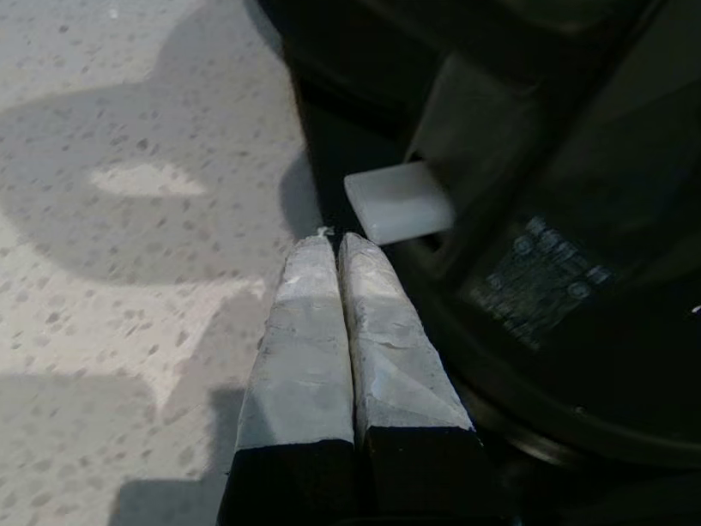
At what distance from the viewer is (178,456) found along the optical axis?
0.140 meters

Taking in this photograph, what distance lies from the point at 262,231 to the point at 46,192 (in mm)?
74

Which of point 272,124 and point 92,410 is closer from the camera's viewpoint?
point 92,410

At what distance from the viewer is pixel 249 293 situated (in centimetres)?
17.3

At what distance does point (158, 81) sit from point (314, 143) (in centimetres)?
7.0

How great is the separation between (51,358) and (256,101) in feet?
0.411

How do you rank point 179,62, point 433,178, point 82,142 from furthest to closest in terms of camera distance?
point 179,62, point 82,142, point 433,178

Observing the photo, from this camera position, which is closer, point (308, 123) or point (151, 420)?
point (151, 420)

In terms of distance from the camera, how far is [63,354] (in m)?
0.147

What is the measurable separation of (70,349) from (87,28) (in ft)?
0.491

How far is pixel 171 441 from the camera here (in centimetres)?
14.2

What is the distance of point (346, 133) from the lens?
209mm

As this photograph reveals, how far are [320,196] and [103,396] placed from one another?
0.095m

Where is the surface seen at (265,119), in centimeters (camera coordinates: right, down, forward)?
(-3.3, -5.6, 21.4)

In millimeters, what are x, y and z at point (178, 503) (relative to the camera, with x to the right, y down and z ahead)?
(-43, 60, 133)

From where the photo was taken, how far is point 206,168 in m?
0.196

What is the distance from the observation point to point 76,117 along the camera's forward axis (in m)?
0.196

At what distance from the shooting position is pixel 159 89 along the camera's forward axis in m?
0.214

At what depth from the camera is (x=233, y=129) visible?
0.685 feet

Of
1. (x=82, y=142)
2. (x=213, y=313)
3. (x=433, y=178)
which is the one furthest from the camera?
(x=82, y=142)

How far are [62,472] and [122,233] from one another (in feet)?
0.251

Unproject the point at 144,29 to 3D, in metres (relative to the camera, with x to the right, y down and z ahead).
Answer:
(-0.089, -0.101, 0.233)

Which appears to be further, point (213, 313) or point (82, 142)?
point (82, 142)
